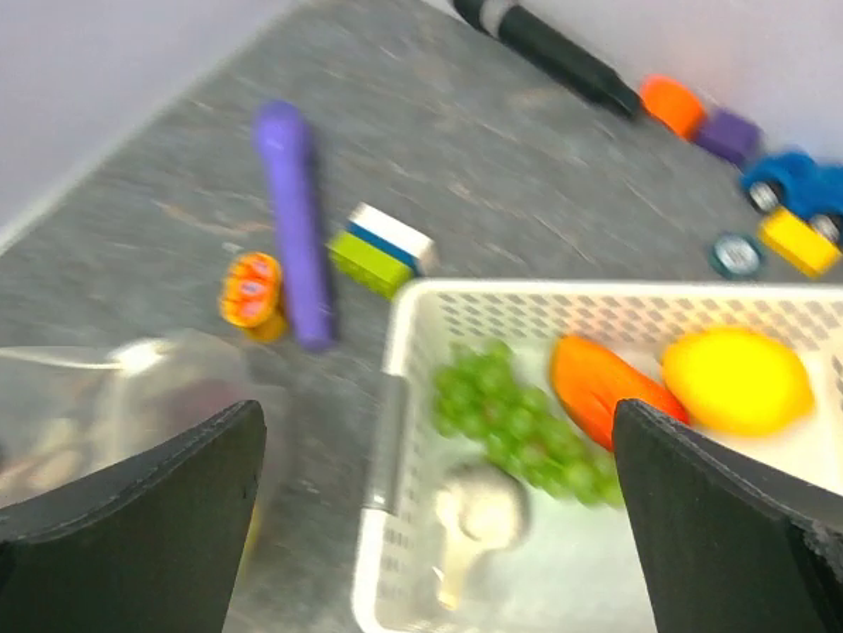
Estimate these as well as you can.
From the lens, the yellow fruit located at (736, 379) is about 36.5 cm away.
The left/right gap between the gripper fingers and the yellow fruit located at (736, 379) measures 17.6 cm to the right.
